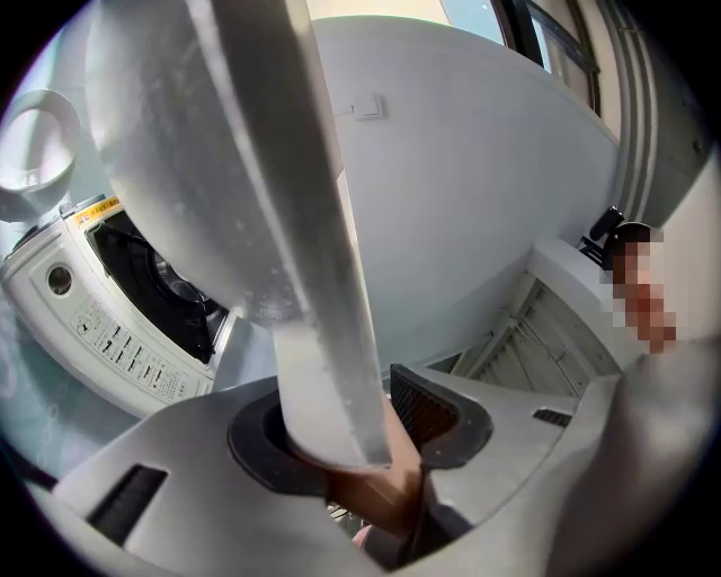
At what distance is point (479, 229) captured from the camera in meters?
0.742

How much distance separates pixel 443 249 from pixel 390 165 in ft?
1.541

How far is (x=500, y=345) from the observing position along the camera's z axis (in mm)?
1536

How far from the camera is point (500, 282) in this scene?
1026 millimetres

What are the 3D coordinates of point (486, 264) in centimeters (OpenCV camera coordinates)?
(77.2, -14.1, 89.6)

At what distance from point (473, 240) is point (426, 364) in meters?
1.300

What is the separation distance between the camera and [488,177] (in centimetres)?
58.6

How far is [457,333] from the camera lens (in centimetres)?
132.5

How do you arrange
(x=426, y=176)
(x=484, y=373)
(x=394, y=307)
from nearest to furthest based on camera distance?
(x=426, y=176)
(x=394, y=307)
(x=484, y=373)

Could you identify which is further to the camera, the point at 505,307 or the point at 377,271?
the point at 505,307

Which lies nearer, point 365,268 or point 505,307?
point 365,268

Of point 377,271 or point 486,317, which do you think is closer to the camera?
point 377,271

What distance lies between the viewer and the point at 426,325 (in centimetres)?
114.2

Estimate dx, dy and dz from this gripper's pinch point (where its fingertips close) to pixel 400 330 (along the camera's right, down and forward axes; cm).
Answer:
(27.0, 24.4, 101.1)

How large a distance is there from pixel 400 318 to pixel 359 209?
27.57 inches

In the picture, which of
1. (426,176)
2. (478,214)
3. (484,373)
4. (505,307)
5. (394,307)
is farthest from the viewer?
(484,373)

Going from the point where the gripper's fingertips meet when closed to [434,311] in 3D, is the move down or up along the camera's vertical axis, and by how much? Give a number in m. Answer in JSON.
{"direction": "down", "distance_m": 0.108}

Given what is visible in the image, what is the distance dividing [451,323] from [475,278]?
42.3 cm

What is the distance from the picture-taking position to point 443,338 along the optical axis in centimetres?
132.1

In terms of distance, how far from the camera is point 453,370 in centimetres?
236.9

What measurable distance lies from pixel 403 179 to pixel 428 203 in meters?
0.149

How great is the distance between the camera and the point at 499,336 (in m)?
1.399

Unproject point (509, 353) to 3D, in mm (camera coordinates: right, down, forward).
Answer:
(1672, 738, 1461)

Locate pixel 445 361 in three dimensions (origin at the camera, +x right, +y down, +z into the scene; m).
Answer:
(1.216, 1.050, 2.151)

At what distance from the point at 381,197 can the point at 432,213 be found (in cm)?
23.9

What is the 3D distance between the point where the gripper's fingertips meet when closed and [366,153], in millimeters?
647
